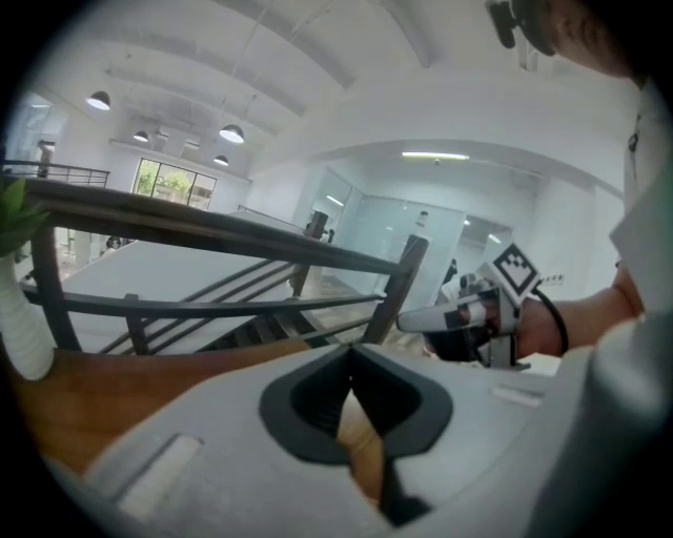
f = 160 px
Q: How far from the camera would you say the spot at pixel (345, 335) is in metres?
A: About 1.93 m.
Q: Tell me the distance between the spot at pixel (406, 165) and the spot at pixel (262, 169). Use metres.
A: About 4.13 m.
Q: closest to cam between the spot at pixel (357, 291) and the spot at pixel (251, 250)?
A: The spot at pixel (251, 250).
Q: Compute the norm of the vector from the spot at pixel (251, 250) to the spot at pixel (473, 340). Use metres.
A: About 0.47 m.
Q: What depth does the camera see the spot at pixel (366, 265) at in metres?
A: About 0.75 m.
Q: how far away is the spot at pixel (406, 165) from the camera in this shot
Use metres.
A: About 3.33 m.
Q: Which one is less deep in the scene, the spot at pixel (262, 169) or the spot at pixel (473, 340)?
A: The spot at pixel (473, 340).
